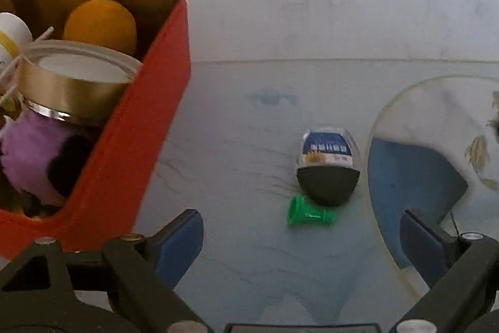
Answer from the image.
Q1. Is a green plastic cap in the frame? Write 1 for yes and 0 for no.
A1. 1

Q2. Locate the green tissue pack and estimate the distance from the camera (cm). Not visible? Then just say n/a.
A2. n/a

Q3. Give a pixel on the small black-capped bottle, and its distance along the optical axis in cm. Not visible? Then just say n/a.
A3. (329, 163), 22.0 cm

